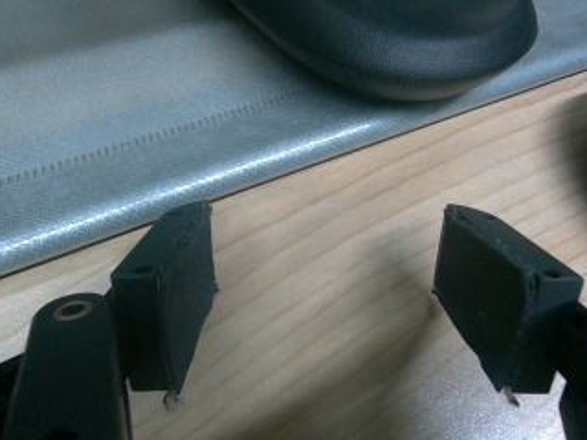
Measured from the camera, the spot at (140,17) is 15.1 centimetres away.
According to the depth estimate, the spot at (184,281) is 7.4 centimetres from the camera.
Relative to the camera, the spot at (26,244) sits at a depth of 10.1 centimetres.
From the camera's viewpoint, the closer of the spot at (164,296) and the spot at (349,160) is the spot at (164,296).
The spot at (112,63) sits 13.7 centimetres from the camera.
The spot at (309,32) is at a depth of 11.4 centimetres.
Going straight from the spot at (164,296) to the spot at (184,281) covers 0.9 centimetres.
